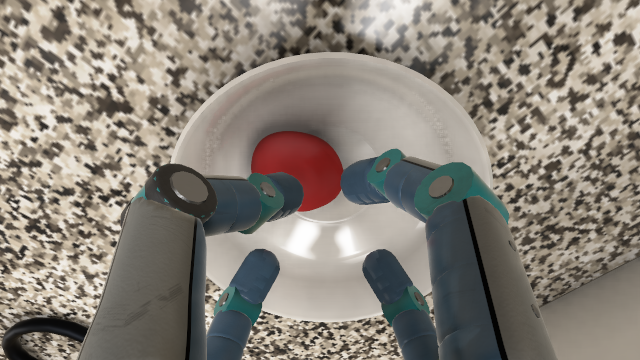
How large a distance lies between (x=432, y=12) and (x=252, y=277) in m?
0.15

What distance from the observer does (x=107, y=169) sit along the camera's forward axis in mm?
204

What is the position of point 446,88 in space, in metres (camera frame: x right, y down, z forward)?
(0.071, -0.051, 0.180)

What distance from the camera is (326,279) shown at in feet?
0.71

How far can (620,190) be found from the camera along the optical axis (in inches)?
8.54

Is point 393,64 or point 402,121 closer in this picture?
point 393,64

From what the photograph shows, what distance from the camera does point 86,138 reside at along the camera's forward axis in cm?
19.3

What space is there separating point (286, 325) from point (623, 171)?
10.83 inches

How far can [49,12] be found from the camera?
0.16 meters

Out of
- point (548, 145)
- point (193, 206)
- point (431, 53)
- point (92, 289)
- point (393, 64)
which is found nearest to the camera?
point (193, 206)

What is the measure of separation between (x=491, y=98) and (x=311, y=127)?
0.10m

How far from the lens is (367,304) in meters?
0.20

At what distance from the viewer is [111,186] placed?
0.21 m

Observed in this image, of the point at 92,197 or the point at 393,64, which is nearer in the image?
the point at 393,64

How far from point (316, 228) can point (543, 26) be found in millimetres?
170

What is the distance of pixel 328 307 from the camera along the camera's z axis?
0.20m

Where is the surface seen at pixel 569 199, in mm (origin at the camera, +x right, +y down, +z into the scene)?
(171, 13, 220)

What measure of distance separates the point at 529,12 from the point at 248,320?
0.20m

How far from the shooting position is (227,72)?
174 millimetres

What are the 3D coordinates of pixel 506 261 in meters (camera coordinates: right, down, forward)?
(0.031, 0.013, 0.053)

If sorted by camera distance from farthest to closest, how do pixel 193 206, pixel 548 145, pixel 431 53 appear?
pixel 548 145 > pixel 431 53 > pixel 193 206

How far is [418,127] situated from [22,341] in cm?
38.6

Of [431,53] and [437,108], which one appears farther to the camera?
[431,53]
